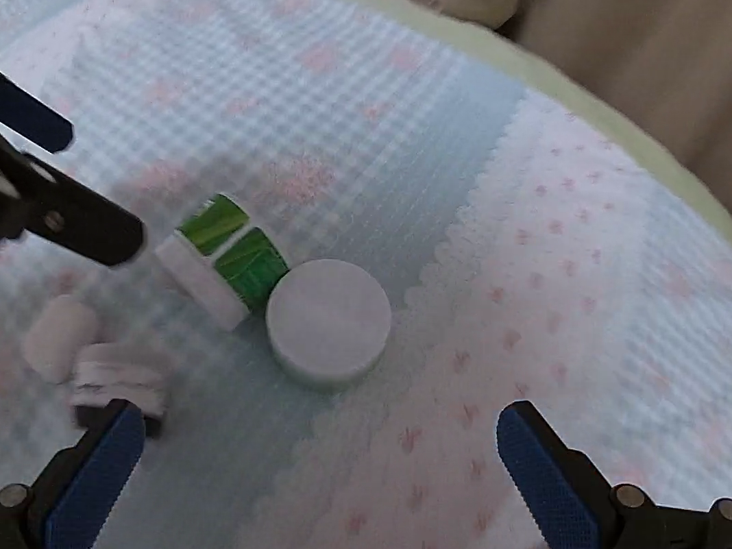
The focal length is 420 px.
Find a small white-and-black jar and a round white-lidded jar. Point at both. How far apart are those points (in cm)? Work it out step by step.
Small white-and-black jar: at (121, 382), depth ≈ 19.6 cm
Round white-lidded jar: at (329, 323), depth ≈ 22.0 cm
Gap in the image plane ≈ 11.1 cm
Depth gap = 22.0 − 19.6 = 2.4 cm
Total distance = √(gap in the image plane² + depth gap²) = √(11.1² + 2.4²) = 11.4 cm
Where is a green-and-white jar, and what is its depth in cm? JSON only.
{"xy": [225, 259], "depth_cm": 21.3}
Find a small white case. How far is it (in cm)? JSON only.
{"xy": [60, 337], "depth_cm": 23.4}
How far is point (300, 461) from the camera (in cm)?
22.3
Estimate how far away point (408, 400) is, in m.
0.240
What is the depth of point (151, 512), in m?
0.202
